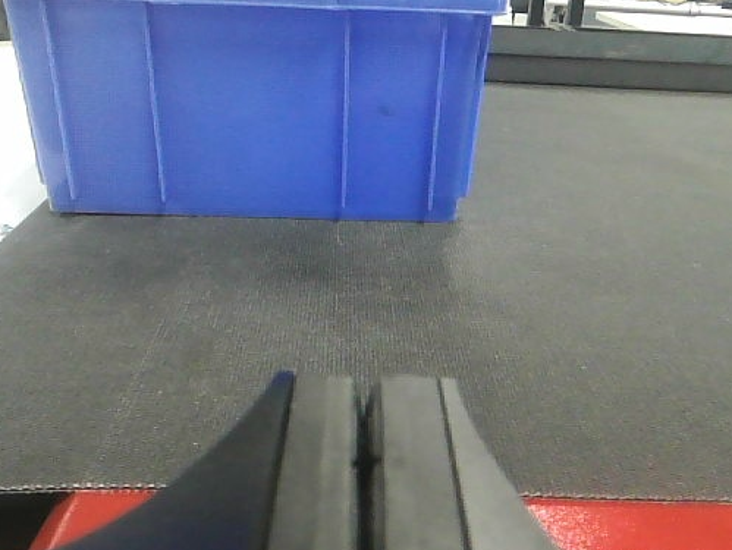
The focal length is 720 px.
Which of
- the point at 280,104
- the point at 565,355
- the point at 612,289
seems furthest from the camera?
the point at 280,104

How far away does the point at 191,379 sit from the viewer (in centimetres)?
35.5

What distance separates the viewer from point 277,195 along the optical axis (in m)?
0.544

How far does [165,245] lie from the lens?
50.1 cm

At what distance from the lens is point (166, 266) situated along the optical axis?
47.2cm

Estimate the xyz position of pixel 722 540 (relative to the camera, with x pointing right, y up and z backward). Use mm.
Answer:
(134, -100, -278)

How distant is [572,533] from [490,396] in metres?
0.089

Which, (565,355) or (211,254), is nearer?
(565,355)

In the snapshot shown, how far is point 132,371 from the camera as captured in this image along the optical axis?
35.9 centimetres

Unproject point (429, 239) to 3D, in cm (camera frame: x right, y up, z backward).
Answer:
(4.6, 2.6, -53.1)

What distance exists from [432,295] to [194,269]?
0.508 ft

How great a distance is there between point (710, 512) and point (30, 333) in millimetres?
338

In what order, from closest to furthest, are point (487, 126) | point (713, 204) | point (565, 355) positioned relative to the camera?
point (565, 355), point (713, 204), point (487, 126)

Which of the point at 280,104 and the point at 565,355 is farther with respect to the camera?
the point at 280,104

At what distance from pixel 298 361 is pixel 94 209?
260 mm

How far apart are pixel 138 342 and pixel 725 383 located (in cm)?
30.6

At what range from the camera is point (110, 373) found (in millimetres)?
358

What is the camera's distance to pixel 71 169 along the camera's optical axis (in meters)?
0.526

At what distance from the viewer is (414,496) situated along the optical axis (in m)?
0.085

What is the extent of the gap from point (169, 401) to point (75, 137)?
26.5 centimetres

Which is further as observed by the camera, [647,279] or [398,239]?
[398,239]

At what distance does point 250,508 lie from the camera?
7.9 cm

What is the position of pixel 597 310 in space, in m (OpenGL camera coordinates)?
(0.141, -0.021, -0.445)
